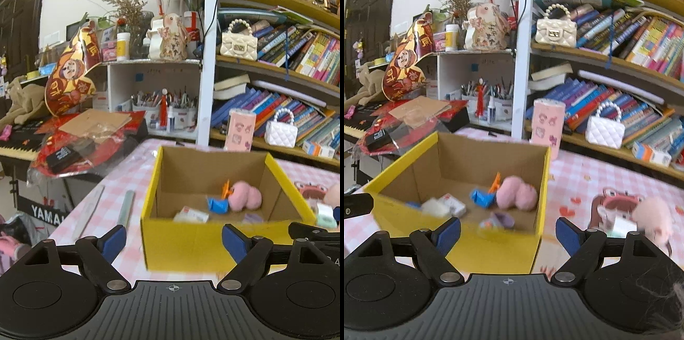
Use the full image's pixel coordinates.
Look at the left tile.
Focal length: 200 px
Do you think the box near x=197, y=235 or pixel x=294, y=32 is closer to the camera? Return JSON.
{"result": "box near x=197, y=235"}
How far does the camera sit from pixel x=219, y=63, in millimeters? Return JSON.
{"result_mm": 655}
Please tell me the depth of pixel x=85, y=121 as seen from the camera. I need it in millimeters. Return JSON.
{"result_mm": 692}
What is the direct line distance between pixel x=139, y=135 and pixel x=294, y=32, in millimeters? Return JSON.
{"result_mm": 701}
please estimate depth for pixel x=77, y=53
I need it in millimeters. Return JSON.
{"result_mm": 644}
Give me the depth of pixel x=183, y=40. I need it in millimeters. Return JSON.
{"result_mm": 582}
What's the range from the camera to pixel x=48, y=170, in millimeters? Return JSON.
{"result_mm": 506}
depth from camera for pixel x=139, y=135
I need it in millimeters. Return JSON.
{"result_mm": 681}
